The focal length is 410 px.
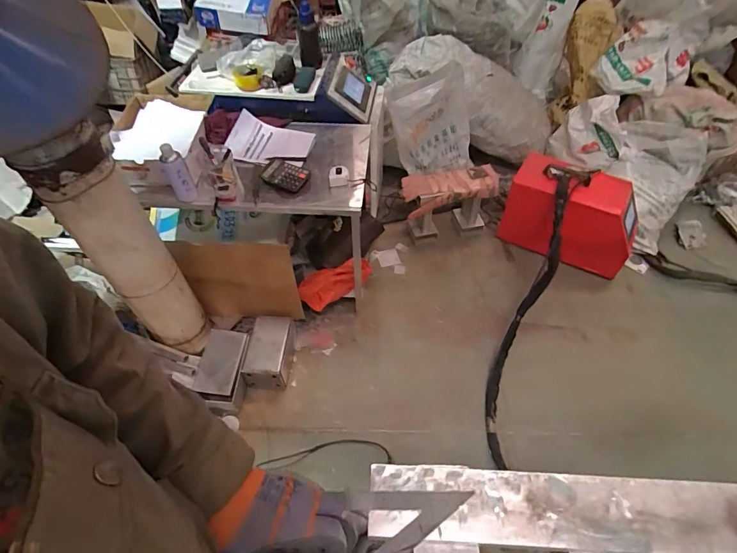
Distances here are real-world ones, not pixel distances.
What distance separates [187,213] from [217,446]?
1.276m

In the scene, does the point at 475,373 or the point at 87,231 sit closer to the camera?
the point at 87,231

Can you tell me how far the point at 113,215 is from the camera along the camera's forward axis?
107.5 centimetres

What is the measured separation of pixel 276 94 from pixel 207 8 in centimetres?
78.4

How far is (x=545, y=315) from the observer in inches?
67.75

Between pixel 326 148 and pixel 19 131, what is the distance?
797 millimetres

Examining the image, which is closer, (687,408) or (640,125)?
(687,408)

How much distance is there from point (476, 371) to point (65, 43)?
1.444 metres

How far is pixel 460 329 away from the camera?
5.122 feet

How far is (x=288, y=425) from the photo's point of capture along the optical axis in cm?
140.1

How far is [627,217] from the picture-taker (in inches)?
66.20

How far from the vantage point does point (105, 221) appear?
106.0cm

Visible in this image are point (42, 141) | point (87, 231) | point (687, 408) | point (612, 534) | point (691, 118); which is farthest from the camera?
point (691, 118)

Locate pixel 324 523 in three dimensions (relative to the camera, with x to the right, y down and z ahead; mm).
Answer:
(-44, 250, 415)

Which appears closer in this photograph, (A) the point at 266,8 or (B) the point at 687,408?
(B) the point at 687,408

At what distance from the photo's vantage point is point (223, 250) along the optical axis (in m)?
1.450

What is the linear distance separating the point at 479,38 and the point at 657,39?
80.1 centimetres

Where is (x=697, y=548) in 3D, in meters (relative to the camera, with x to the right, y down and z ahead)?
(0.463, 0.383, 0.576)

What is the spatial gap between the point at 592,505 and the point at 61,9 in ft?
4.487

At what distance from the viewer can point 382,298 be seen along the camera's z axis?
166.8cm

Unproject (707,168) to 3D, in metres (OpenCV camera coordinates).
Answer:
(1.643, -0.526, 1.989)

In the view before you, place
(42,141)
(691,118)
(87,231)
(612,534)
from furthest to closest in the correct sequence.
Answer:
(691,118)
(87,231)
(42,141)
(612,534)

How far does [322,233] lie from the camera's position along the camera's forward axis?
1.579 meters
